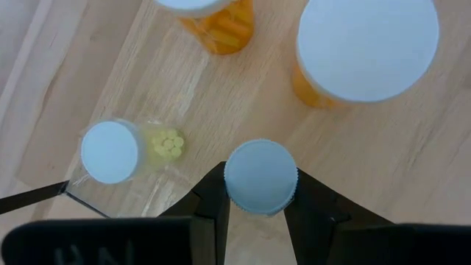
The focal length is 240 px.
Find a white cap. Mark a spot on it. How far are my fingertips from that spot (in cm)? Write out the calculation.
Where the fingertips would meet: at (259, 176), depth ≈ 11.0 cm
White cap: at (369, 39), depth ≈ 7.9 cm
Forward = object depth - fingertip depth = 7.9 - 11.0 = -3.1 cm
Right of the fingertips ≈ 3.4 cm
Down from the fingertips ≈ -5.1 cm
Total distance = sqrt(forward^2 + right^2 + down^2) = sqrt((-3.1)^2 + 3.4^2 + (-5.1)^2) = 6.9 cm
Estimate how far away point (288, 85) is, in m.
0.148
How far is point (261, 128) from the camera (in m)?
0.151
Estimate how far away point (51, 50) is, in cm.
21.9
